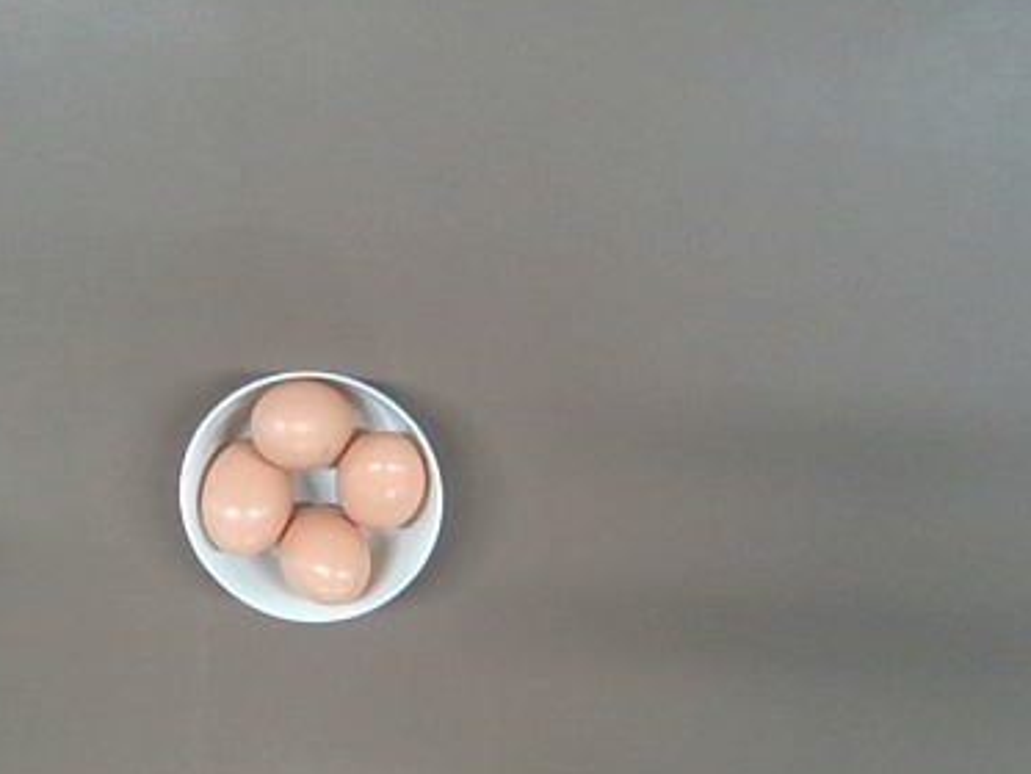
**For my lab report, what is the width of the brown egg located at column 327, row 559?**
Width-wise, the brown egg located at column 327, row 559 comes in at 4.0 cm.

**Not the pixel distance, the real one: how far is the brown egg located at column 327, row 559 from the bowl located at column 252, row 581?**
The distance from the brown egg located at column 327, row 559 to the bowl located at column 252, row 581 is 4.0 cm.

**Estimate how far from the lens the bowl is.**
The scene depth at the bowl is 50.2 cm.

